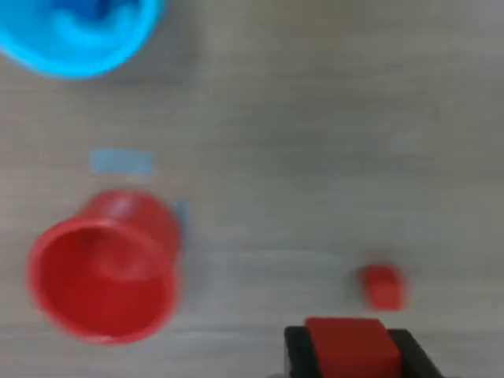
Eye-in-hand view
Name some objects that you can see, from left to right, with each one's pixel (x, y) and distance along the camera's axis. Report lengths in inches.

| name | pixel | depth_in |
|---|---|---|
| blue cup | [46, 37] | 11.4 |
| red cup | [107, 272] | 14.6 |
| blue tape | [114, 161] | 13.8 |

